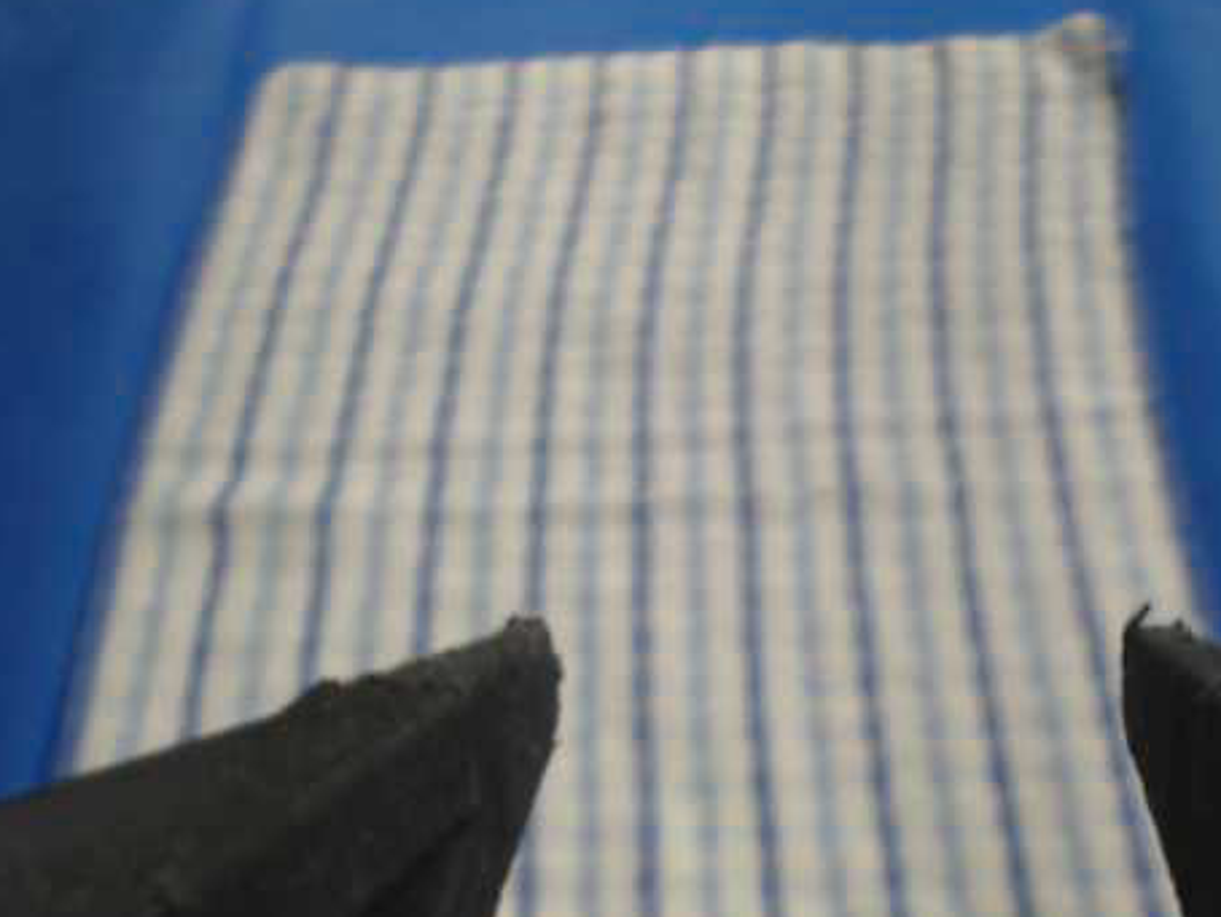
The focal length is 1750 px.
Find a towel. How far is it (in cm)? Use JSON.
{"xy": [767, 501], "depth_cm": 42.5}
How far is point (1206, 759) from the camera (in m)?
0.13
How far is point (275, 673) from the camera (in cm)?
39.6
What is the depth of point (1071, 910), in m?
0.36
